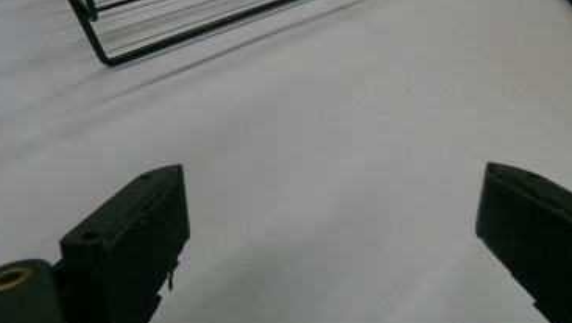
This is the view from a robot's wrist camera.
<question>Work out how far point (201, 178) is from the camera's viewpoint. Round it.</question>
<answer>Roughly 16 centimetres</answer>
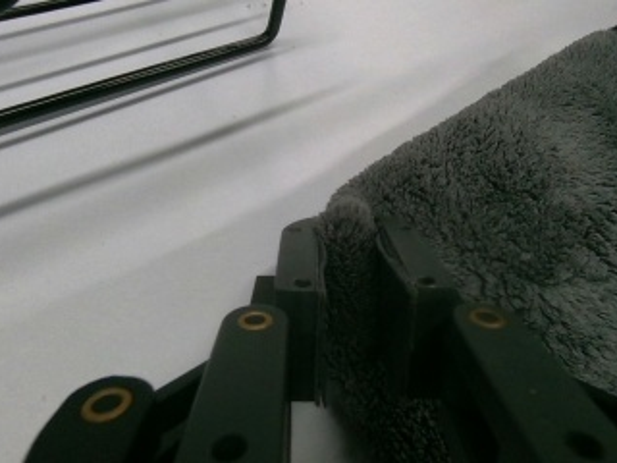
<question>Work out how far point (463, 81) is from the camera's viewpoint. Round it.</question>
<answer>Roughly 16 centimetres</answer>
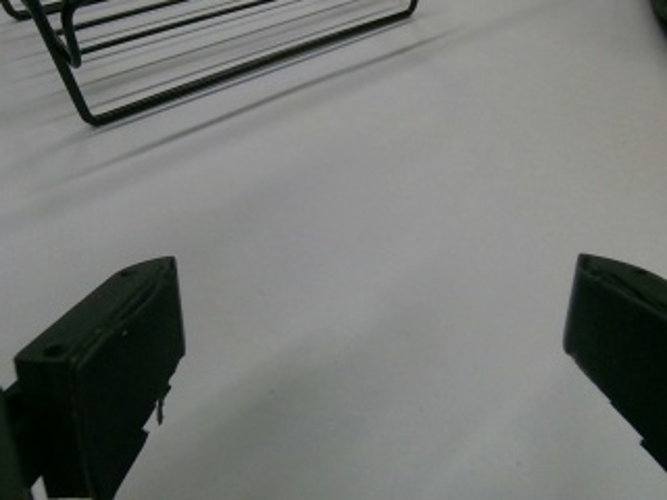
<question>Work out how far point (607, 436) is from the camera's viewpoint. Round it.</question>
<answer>Roughly 13 centimetres</answer>
